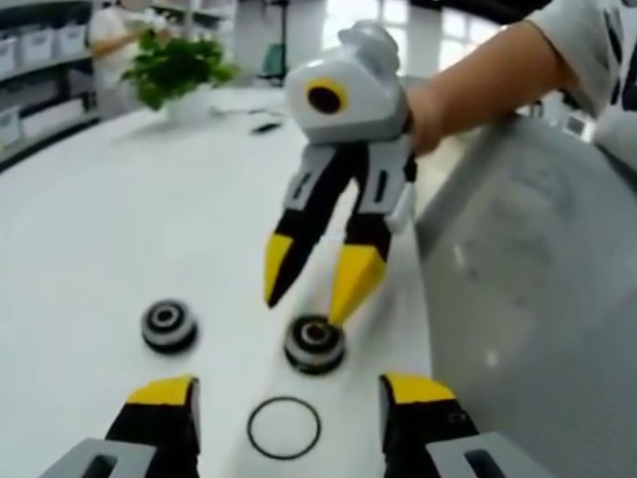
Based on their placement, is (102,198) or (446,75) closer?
(446,75)

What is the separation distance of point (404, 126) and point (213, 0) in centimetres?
428.6

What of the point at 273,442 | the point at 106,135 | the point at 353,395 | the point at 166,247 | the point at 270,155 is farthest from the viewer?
the point at 106,135

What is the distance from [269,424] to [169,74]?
0.83 m

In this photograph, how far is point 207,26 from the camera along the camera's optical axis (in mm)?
2955

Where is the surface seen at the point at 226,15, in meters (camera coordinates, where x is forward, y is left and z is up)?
(3.099, 1.216, 3.257)

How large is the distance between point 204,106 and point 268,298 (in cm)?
78.1

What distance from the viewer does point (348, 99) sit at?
167 mm

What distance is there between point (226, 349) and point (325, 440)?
95 mm

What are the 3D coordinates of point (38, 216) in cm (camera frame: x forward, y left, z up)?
(30.4, 45.2, 4.0)

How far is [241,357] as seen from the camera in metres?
0.19

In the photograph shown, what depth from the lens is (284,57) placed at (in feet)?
5.83

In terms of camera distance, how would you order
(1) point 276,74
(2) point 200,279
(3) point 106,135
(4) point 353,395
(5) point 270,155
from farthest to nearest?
(1) point 276,74
(3) point 106,135
(5) point 270,155
(2) point 200,279
(4) point 353,395

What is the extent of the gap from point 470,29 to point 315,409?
17.699 ft

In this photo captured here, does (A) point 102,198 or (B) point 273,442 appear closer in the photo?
(B) point 273,442

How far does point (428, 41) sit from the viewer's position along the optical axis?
3612mm

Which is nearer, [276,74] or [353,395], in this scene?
[353,395]

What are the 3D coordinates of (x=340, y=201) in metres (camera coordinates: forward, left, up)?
(0.393, -0.030, 0.051)

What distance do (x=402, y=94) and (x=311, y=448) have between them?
237mm

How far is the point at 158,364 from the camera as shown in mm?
168

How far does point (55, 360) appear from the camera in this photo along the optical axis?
0.14 m

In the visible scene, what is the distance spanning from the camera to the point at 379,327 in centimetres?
22.0

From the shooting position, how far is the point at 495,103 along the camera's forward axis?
0.824ft
